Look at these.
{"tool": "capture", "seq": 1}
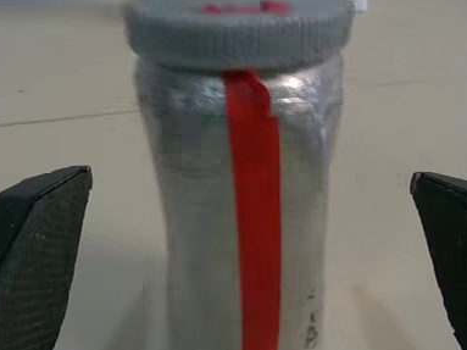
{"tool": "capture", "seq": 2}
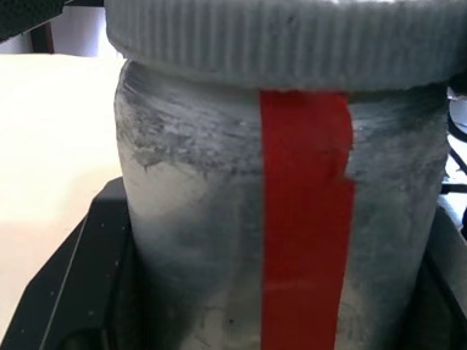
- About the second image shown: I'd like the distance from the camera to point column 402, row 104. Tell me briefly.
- Around 57 millimetres.
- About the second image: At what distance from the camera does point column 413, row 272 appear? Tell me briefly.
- Roughly 67 millimetres from the viewpoint.
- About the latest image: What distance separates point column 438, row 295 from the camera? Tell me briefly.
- The depth is 63 millimetres.
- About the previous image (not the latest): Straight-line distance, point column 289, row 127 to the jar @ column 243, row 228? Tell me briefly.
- Best guess: 24 millimetres.
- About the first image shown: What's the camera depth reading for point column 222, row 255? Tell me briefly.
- It's about 103 millimetres away.
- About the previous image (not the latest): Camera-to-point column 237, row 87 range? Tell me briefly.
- The depth is 85 millimetres.
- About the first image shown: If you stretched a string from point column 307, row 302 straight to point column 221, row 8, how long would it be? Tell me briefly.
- I'd say 71 millimetres.
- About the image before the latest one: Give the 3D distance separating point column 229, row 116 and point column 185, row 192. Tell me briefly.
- Around 21 millimetres, point to point.
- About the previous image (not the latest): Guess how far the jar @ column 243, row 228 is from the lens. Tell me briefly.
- Roughly 98 millimetres.
